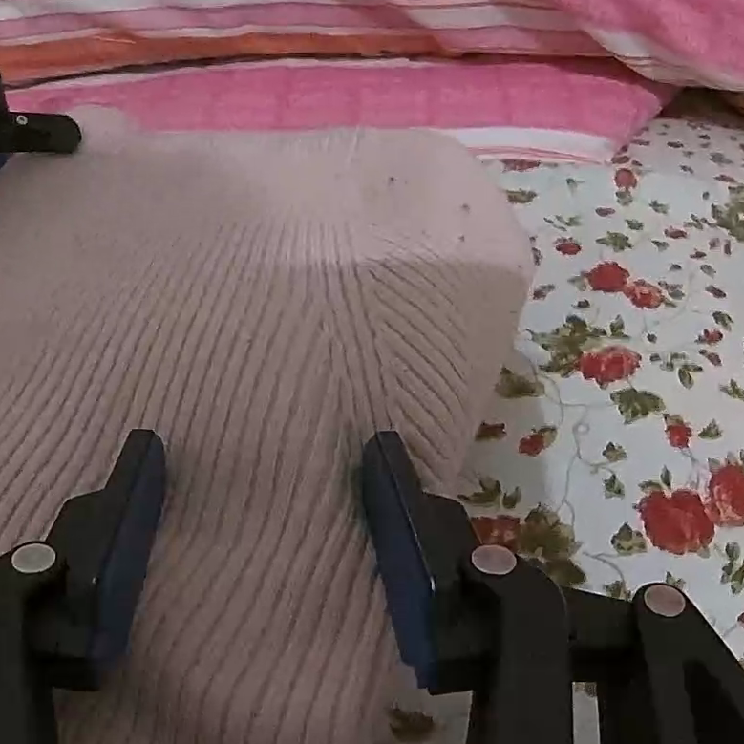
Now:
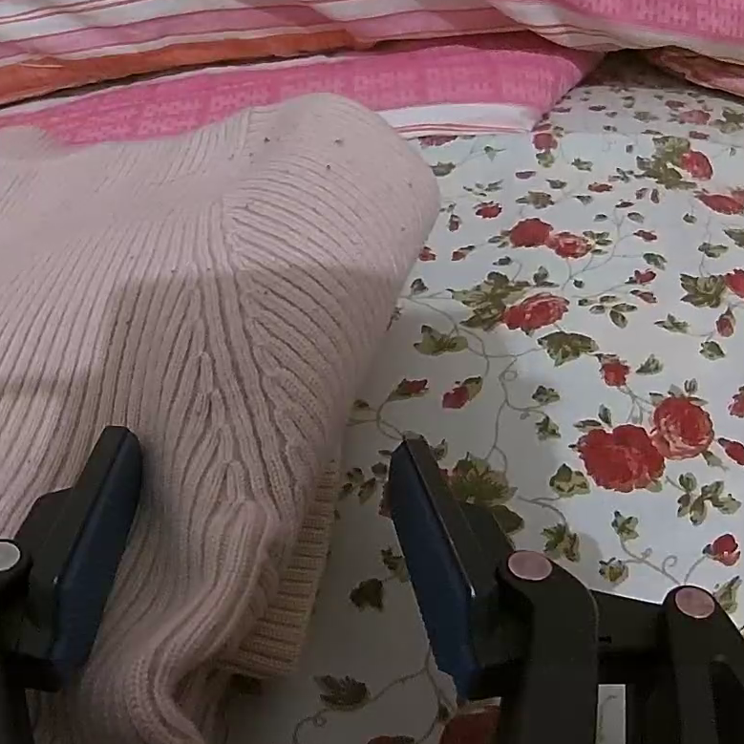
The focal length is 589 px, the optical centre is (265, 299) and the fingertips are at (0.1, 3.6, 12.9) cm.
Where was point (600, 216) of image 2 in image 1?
[674, 266]
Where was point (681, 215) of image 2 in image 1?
out of view
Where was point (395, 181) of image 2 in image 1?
[500, 230]
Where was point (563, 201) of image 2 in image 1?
[639, 245]
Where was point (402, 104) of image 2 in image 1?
[486, 123]
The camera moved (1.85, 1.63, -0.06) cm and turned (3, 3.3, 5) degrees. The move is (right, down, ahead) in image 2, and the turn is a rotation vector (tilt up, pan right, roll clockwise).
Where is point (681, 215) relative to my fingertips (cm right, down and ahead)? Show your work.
Same point in image 1: out of view, so can't triangulate
Depth by eye ~ 19.5 cm
Right of the camera ~ 17.0 cm
Down from the camera ~ -3.4 cm
From the fingertips = (right, down, depth) - fingertips = (17.0, -3.4, 19.5) - (0.1, 3.6, 12.9) = (16.9, -7.0, 6.6) cm
Between the fingers? no
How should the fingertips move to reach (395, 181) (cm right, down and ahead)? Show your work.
Same point in image 1: (500, 230)
Lens distortion: significant, but it mostly cancels in the depth
Corrected for the turn = (500, 230) rotated by (-3, -3.3, -5) degrees = (455, 244)
Shift in y = 244 - 181 = 63 px
Pixels from centre = 244 - 299 = -55 px
Depth = (focal length * move down - pixels from centre * move ahead) / shift = (589 * 1.63 - (-55) * (-0.06)) / 63 = (960.07 - 3.3) / 63 = 956.77 / 63 = 15.2 cm
Right of the camera ~ 3.5 cm
Down from the camera ~ -3.1 cm
From the fingertips = (right, down, depth) - fingertips = (3.5, -3.1, 15.2) - (0.1, 3.6, 12.9) = (3.4, -6.7, 2.3) cm
Between the fingers? no
